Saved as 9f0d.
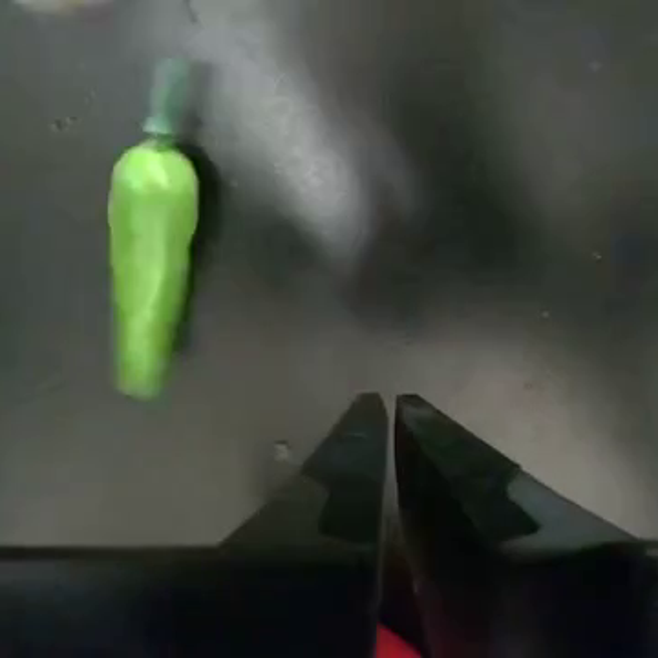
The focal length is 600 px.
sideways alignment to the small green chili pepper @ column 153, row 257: Left by 4.8 cm.
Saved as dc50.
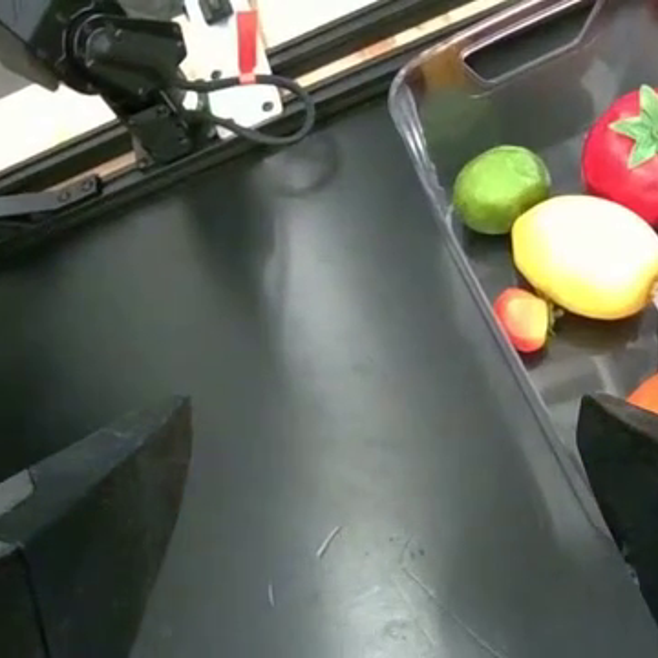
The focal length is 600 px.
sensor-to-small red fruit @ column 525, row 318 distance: 30.2 cm.
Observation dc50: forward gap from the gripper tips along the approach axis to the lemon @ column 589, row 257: 18.2 cm.
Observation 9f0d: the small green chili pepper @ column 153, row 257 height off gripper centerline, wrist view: Up by 2.7 cm.
